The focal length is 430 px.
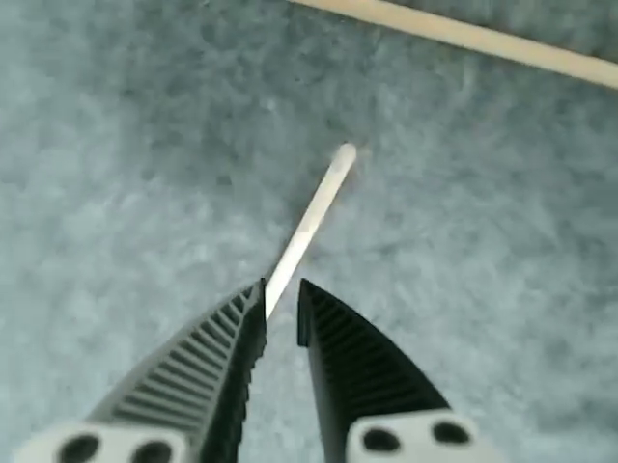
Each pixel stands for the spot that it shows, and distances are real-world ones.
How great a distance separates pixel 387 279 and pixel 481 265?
3.7cm

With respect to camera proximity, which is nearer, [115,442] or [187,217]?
[115,442]

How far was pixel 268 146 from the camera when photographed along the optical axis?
0.169 meters

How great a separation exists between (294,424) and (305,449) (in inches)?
0.58

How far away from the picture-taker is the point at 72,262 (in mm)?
189

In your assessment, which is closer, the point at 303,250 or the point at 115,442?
the point at 115,442

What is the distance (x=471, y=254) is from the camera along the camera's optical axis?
0.172 metres

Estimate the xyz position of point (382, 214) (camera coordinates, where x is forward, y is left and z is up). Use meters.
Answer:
(0.171, -0.030, 0.007)

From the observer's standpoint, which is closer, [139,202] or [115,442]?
[115,442]

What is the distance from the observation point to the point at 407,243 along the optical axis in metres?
0.173

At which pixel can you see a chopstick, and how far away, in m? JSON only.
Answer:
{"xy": [313, 212], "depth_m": 0.174}

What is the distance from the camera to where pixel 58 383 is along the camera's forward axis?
0.210 metres

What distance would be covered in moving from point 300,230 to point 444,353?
80mm

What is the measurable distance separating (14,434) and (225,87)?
205 millimetres

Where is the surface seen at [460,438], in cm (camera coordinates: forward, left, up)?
(7.5, -2.6, -3.5)

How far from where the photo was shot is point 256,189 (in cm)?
17.5

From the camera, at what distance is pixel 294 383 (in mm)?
203

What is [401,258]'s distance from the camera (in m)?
0.175
